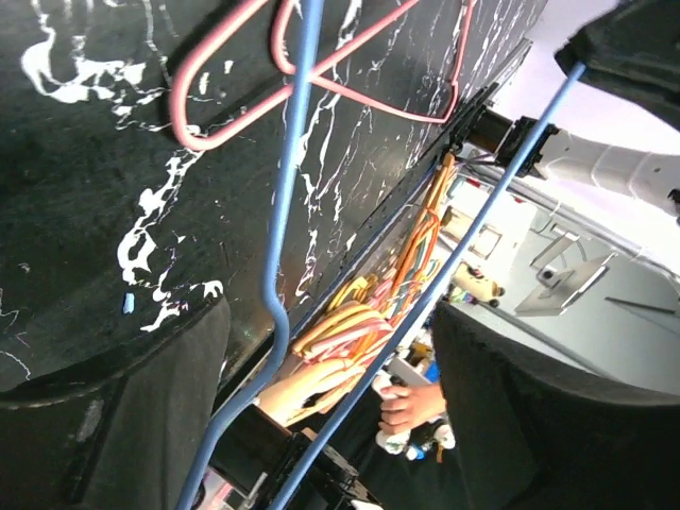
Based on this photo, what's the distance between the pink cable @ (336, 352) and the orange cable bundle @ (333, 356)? 1.2 cm
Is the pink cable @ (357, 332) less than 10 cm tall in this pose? yes
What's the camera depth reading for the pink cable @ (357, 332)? 49.6 cm
